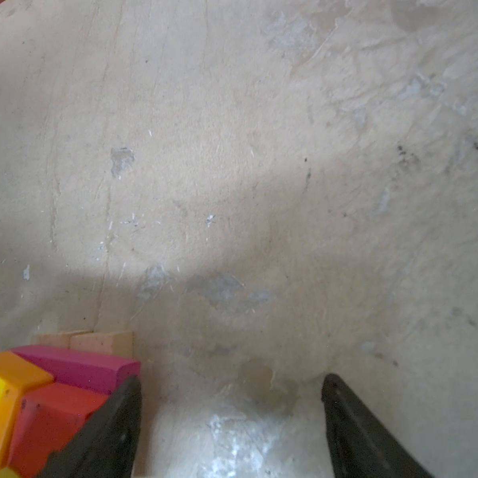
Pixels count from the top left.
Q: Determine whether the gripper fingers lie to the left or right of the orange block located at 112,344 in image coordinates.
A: right
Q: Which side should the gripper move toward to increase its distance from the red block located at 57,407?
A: right
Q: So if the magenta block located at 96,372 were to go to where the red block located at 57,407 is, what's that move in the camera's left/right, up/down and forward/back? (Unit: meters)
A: 0.006 meters to the left, 0.004 meters down, 0.014 meters back
